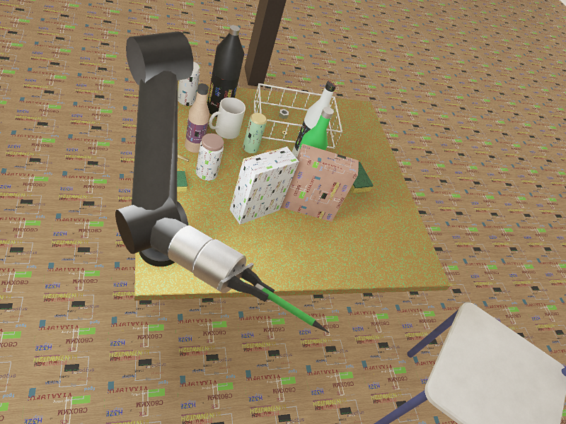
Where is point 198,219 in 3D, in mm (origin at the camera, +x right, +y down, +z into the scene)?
(-237, 21, 1293)

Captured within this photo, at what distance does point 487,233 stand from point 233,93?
1.796 meters

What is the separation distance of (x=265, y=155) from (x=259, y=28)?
1.711m

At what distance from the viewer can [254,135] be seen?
1.446 metres

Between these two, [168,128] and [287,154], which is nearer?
[168,128]

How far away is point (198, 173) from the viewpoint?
1.375 m

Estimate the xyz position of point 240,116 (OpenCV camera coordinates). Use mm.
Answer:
(-135, -304, 1473)

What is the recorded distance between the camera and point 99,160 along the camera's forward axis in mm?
2236

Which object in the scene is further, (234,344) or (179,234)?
(234,344)

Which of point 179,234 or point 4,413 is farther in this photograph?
point 4,413

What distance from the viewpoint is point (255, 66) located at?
280.6 cm

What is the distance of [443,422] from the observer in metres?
1.858

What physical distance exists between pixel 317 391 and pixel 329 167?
3.251 ft

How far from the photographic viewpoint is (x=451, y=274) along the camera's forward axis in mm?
2361

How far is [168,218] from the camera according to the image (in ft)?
2.676

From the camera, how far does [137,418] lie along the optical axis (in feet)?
5.191

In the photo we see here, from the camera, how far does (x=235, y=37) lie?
1.384 m

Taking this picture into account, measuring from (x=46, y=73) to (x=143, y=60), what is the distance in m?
2.091

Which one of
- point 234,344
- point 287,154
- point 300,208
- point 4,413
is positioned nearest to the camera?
point 287,154

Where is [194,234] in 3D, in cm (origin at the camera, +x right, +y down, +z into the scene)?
(-15.3, 3.8, 79.6)

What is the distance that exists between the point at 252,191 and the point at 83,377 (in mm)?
978

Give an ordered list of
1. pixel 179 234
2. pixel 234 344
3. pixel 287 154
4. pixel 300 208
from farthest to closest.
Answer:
1. pixel 234 344
2. pixel 300 208
3. pixel 287 154
4. pixel 179 234

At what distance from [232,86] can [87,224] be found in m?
0.968
